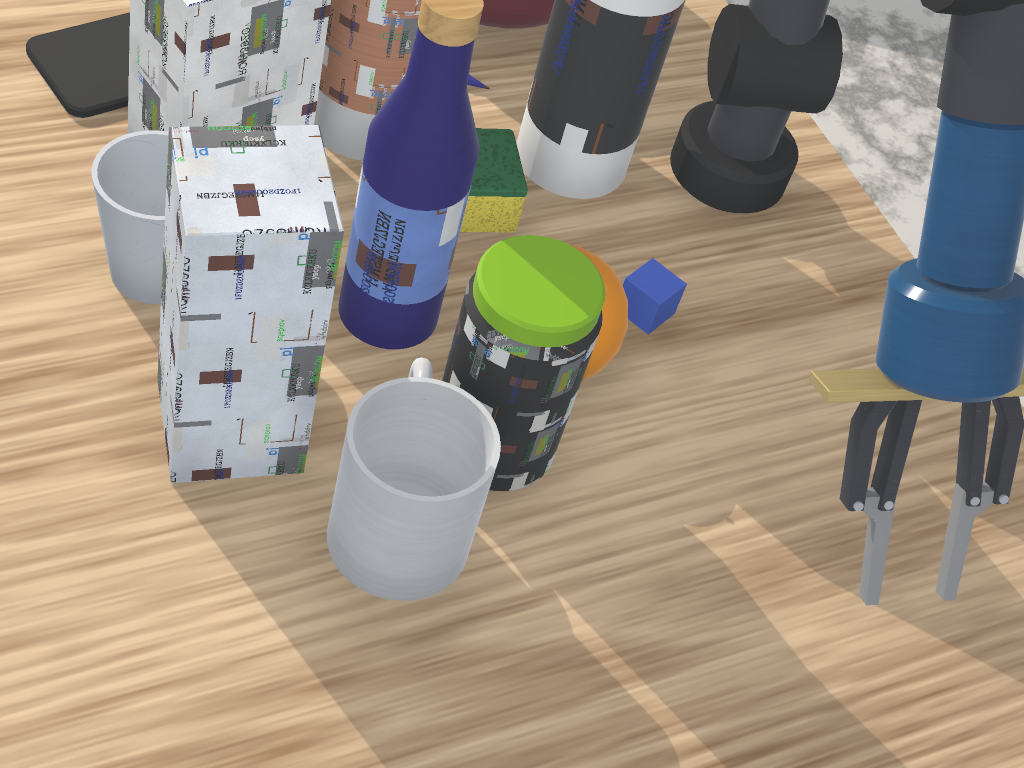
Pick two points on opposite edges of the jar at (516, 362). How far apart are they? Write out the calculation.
True size ≈ 6.9 cm
Edges: (453, 339), (579, 385)
Apparent size = sqrt((579 - 453)^2 + (385 - 339)^2) = 134 px
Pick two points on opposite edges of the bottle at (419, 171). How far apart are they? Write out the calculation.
True size ≈ 5.8 cm
Edges: (363, 162), (471, 181)
Apparent size = sqrt((471 - 363)^2 + (181 - 162)^2) = 110 px
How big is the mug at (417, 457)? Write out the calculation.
True size ≈ 11.6 cm
Edges: (373, 594), (442, 381)
Apparent size = sqrt((442 - 373)^2 + (594 - 381)^2) = 224 px
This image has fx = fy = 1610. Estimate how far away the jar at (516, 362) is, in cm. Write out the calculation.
Distance from the camera = focal length * true size / apparent size = 1610 * 6.9 / 134 = 82.9 cm
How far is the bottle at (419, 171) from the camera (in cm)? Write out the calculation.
Distance from the camera = focal length * true size / apparent size = 1610 * 5.8 / 110 = 84.9 cm
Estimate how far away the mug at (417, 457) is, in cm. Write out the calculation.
Distance from the camera = focal length * true size / apparent size = 1610 * 11.6 / 224 = 83.4 cm
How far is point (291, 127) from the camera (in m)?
0.767
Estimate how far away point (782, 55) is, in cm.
99.3
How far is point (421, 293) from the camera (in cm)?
91.1
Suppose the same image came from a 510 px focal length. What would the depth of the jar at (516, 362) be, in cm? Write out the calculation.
Distance from the camera = focal length * true size / apparent size = 510 * 6.9 / 134 = 26.3 cm
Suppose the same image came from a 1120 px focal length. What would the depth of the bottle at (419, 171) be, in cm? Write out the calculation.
Distance from the camera = focal length * true size / apparent size = 1120 * 5.8 / 110 = 59.1 cm
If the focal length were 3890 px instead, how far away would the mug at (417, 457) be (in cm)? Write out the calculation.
Distance from the camera = focal length * true size / apparent size = 3890 * 11.6 / 224 = 201.4 cm
